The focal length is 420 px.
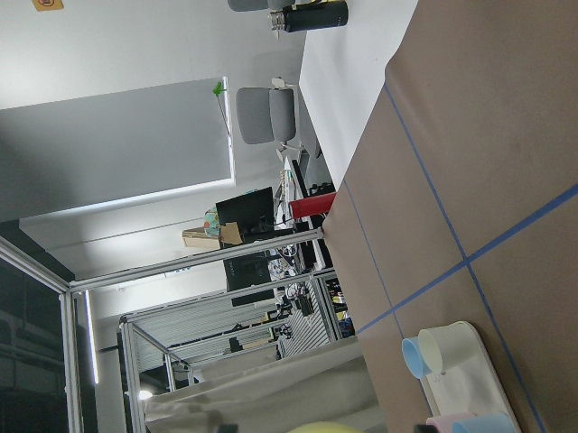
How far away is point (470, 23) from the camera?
1.921 ft

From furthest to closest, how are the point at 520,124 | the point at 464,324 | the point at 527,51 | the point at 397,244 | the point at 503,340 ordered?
the point at 397,244 > the point at 464,324 > the point at 503,340 > the point at 520,124 > the point at 527,51

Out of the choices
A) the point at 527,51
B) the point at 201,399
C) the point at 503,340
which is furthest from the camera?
the point at 201,399

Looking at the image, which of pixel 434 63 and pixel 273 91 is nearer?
pixel 434 63

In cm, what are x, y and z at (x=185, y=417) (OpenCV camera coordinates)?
(-45.3, 87.7, 180.7)

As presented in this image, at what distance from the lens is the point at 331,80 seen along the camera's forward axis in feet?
4.764

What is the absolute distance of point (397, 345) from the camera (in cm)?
110.7

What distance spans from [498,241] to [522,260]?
4.9 cm

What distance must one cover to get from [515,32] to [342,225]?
0.877 m

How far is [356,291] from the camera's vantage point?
4.445 ft

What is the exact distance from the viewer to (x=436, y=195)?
0.765m

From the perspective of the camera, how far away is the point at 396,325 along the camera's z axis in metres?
1.084

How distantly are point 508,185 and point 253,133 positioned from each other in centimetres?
279.5

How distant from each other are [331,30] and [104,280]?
114.0 cm

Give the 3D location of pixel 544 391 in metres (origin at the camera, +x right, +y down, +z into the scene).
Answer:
(0.366, 0.255, 0.599)

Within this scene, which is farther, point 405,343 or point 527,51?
point 405,343

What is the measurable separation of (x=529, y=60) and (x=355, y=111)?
83.1cm

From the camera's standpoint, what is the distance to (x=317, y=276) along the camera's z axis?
215.3 cm

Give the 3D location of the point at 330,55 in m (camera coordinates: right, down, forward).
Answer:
(0.138, -0.541, 1.412)

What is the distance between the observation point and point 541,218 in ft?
1.760

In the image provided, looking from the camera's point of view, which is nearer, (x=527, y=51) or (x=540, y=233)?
(x=527, y=51)

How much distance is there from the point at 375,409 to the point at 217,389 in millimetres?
714

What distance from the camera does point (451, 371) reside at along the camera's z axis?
846 mm
